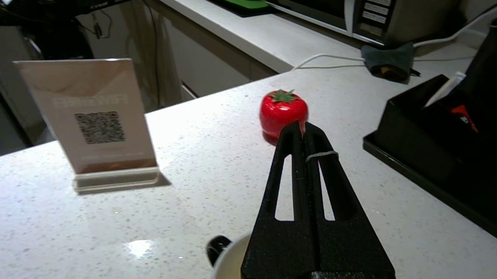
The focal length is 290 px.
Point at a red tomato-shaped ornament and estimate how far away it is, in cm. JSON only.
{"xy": [283, 110], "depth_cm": 41.7}
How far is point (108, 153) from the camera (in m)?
0.351
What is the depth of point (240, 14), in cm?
93.4
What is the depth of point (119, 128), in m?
0.333
